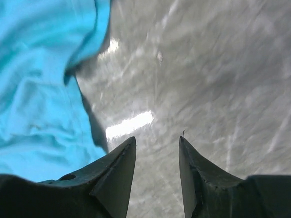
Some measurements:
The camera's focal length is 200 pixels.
depth of the turquoise cloth at <40, 74>
Report lengths in inches. Digits only. 7.7
Is the turquoise cloth at <40, 74> left or right of the gripper, and by how much, in inches? Digits only. Count left as positive. 4.7
